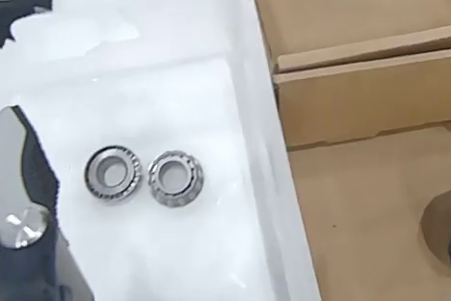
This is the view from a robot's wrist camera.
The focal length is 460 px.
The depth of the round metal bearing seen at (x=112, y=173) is 0.320 m.
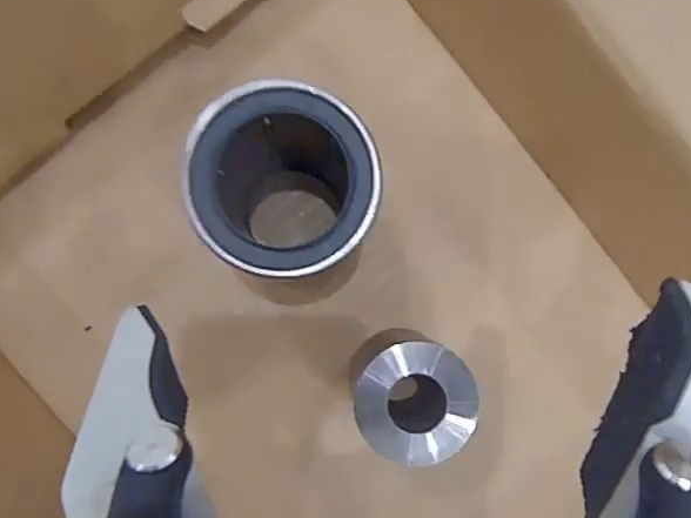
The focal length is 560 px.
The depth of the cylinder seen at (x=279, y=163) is 0.176 m.
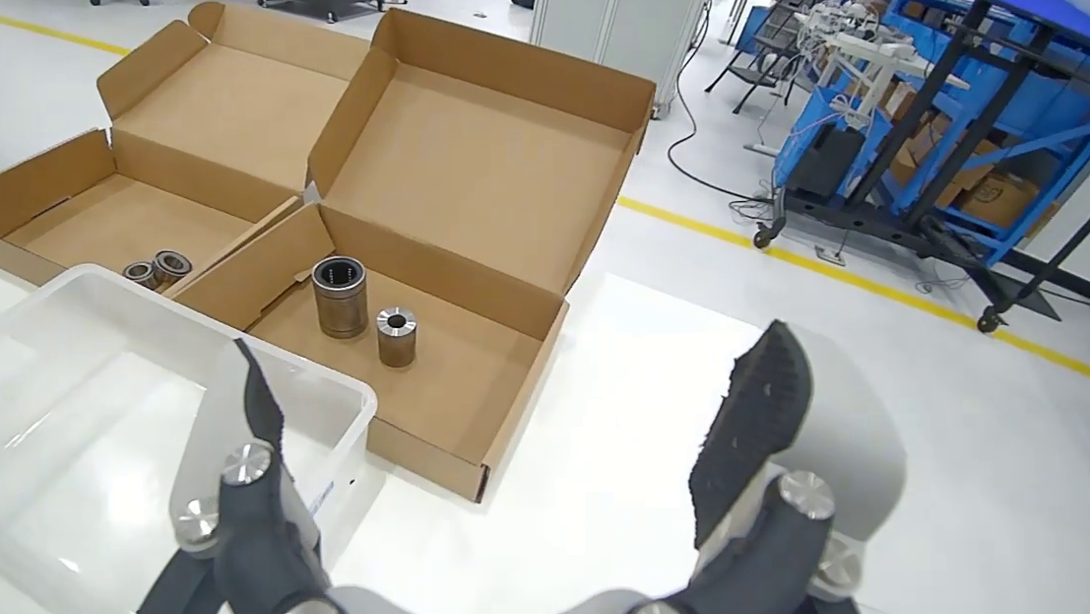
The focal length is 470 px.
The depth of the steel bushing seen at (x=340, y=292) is 0.444 m.
